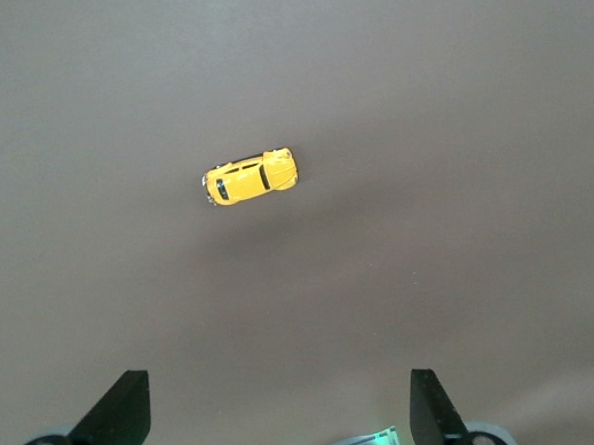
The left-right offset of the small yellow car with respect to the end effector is 0.048 m to the left.
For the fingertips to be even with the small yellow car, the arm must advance 0.345 m.
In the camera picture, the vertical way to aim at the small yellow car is up.
